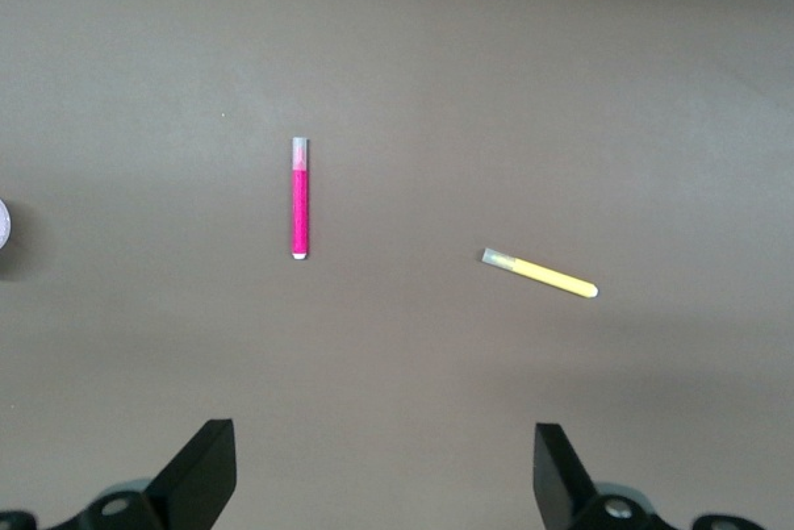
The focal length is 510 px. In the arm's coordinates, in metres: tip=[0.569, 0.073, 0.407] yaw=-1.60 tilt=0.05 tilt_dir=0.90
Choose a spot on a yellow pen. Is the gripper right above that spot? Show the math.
Yellow pen: pixel (494, 258)
Spot straight below the gripper: (425, 272)
Offset right in the picture ≈ 0.077 m
Offset up in the picture ≈ 0.015 m
Picture right, in the arm's axes = (cos(yaw), sin(yaw)) = (cos(-1.60), sin(-1.60)) = (-0.029, -1.000)
Picture up, in the arm's axes = (-sin(yaw), cos(yaw)) = (1.000, -0.029)
Move = offset right × picture right + offset up × picture up = 0.077 × (-0.029, -1.000) + 0.015 × (1.000, -0.029) = (0.013, -0.077) m
New position = tip + move = (0.569, 0.073) + (0.013, -0.077) = (0.582, -0.004) m
Distance to move = √(0.013² + (-0.077)²) = 0.078 m
Lined up (within 0.02 m)? 0.078 ≥ 0.02, so no
